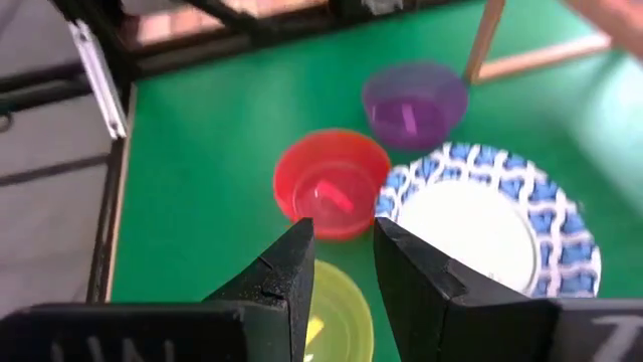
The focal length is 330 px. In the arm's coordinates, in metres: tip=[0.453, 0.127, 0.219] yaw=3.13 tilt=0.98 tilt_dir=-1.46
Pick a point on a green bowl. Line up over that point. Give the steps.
Green bowl: at (340, 342)
Where the gripper would land: (373, 342)
Gap right in the picture ≈ -0.029 m
Gap up in the picture ≈ 0.002 m
Picture right, in the arm's axes = (cos(yaw), sin(yaw)) = (cos(3.13), sin(3.13)) = (-1.000, 0.012)
Picture up, in the arm's axes = (-sin(yaw), cos(yaw)) = (-0.012, -1.000)
Move = gap right * picture right + gap up * picture up = -0.029 * (-1.000, 0.012) + 0.002 * (-0.012, -1.000) = (0.029, -0.002) m
New position = tip + move = (0.453, 0.127) + (0.029, -0.002) = (0.482, 0.125) m
Distance to move = sqrt(0.029^2 + (-0.002)^2) = 0.029 m
Lined up to begin with (within 0.02 m)? 0.029 >= 0.02, so no
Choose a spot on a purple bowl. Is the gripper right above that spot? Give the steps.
Purple bowl: at (414, 96)
Where the gripper would land: (373, 342)
Gap right in the picture ≈ 0.076 m
Gap up in the picture ≈ 0.284 m
Picture right, in the arm's axes = (cos(yaw), sin(yaw)) = (cos(3.13), sin(3.13)) = (-1.000, 0.012)
Picture up, in the arm's axes = (-sin(yaw), cos(yaw)) = (-0.012, -1.000)
Move = gap right * picture right + gap up * picture up = 0.076 * (-1.000, 0.012) + 0.284 * (-0.012, -1.000) = (-0.079, -0.283) m
New position = tip + move = (0.453, 0.127) + (-0.079, -0.283) = (0.374, -0.156) m
Distance to move = sqrt((-0.079)^2 + (-0.283)^2) = 0.294 m
Lined up (within 0.02 m)? 0.294 >= 0.02, so no
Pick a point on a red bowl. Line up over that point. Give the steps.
Red bowl: at (332, 170)
Where the gripper would land: (373, 342)
Gap right in the picture ≈ -0.032 m
Gap up in the picture ≈ 0.178 m
Picture right, in the arm's axes = (cos(yaw), sin(yaw)) = (cos(3.13), sin(3.13)) = (-1.000, 0.012)
Picture up, in the arm's axes = (-sin(yaw), cos(yaw)) = (-0.012, -1.000)
Move = gap right * picture right + gap up * picture up = -0.032 * (-1.000, 0.012) + 0.178 * (-0.012, -1.000) = (0.030, -0.178) m
New position = tip + move = (0.453, 0.127) + (0.030, -0.178) = (0.483, -0.051) m
Distance to move = sqrt(0.030^2 + (-0.178)^2) = 0.181 m
Lined up to begin with (within 0.02 m)? 0.181 >= 0.02, so no
